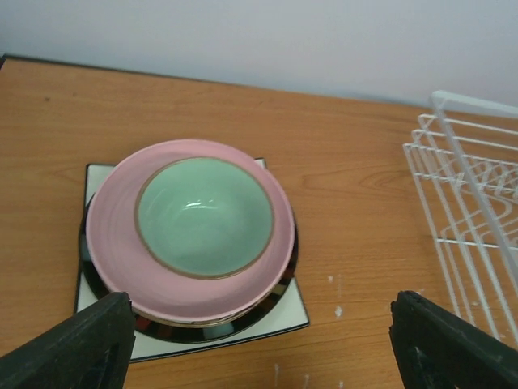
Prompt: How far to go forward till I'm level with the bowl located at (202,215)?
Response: It's 8.1 inches.

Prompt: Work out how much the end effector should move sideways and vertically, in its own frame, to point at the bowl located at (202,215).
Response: Move the gripper 2.3 inches to the left and 3.1 inches down.

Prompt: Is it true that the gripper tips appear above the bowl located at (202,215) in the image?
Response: No.

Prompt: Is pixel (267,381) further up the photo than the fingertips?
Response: No.

